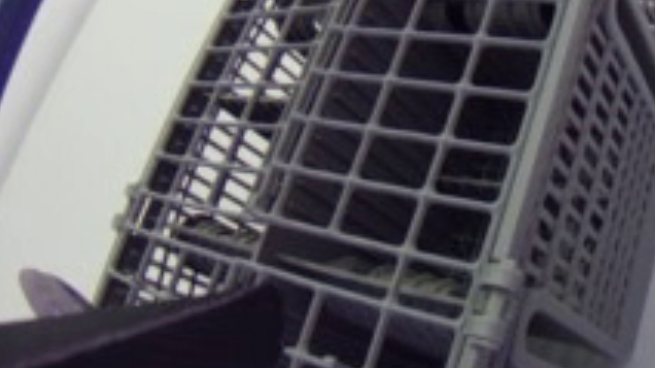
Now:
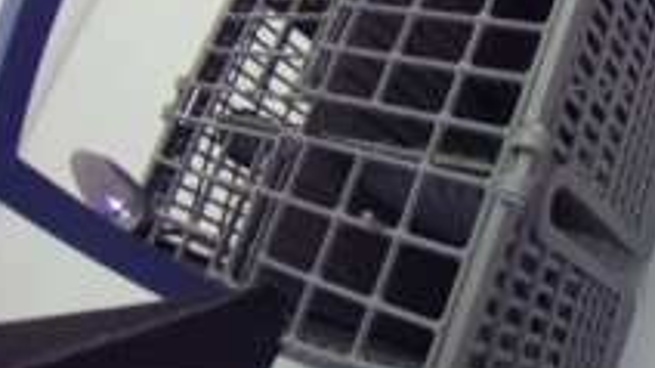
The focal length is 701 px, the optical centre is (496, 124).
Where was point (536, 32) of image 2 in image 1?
[504, 155]
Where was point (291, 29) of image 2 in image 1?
[246, 131]
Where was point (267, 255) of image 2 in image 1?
out of view
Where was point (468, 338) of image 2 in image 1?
out of view
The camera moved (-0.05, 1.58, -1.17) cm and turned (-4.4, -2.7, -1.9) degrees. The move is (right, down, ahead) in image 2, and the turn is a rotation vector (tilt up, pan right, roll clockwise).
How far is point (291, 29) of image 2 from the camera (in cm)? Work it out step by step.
Match in image 1: (246, 131)
Lens distortion: too large to triangulate
Depth ≈ 22.5 cm
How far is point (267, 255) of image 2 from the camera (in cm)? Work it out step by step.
Match in image 1: out of view, so can't triangulate
Depth ≈ 18.9 cm
